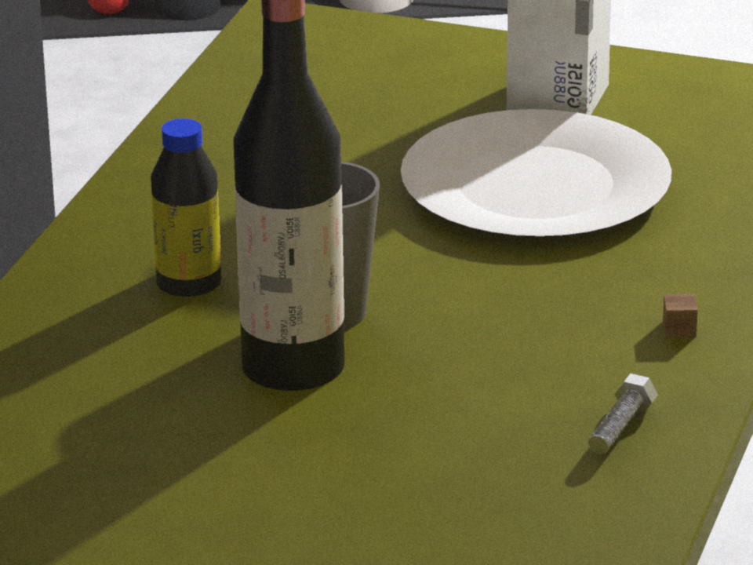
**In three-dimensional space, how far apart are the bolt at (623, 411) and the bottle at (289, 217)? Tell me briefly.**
The bolt at (623, 411) and the bottle at (289, 217) are 0.3m apart.

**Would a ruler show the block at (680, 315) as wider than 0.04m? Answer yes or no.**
no

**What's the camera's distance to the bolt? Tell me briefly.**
In camera coordinates, the bolt has a depth of 2.2m.

